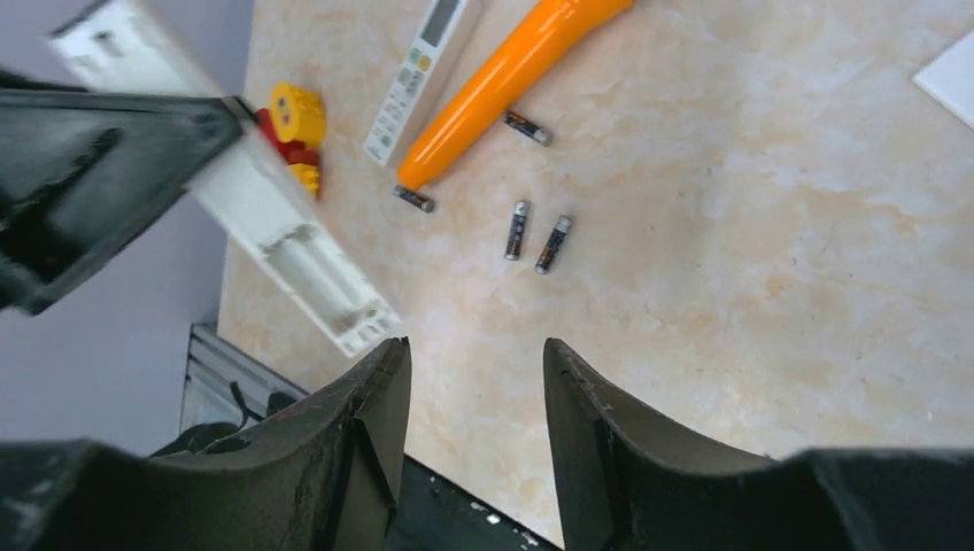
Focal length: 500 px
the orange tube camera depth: 30.1 cm
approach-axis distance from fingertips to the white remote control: 29.9 cm
